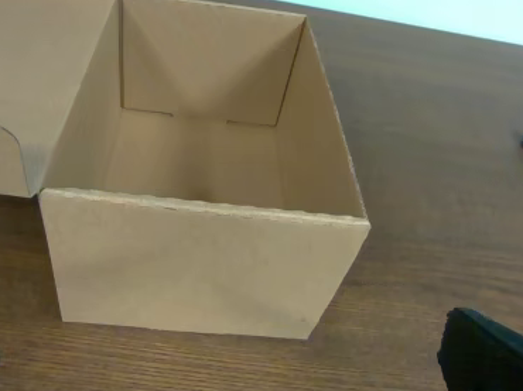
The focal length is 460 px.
Looking at the wrist camera feed, what's the up/down separation between the box at [224, 381] and the gripper's pointing line? Round it. Answer in a sentence. -> It's 13 cm down.
Looking down the gripper's axis, how far ahead of the tips is the box at [224, 381]? Round it. Tell me briefly. -> 9 cm more.
